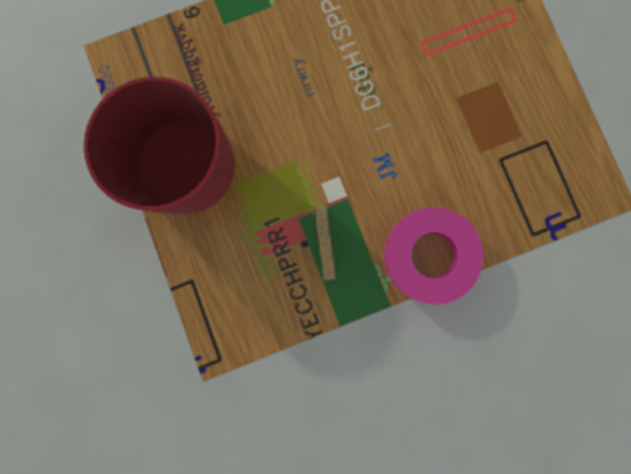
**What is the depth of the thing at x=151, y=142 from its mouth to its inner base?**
8 centimetres.

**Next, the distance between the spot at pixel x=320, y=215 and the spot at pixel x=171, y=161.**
12 centimetres.

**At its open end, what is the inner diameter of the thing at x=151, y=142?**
8 centimetres.

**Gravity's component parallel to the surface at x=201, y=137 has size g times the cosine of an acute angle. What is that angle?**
90°.

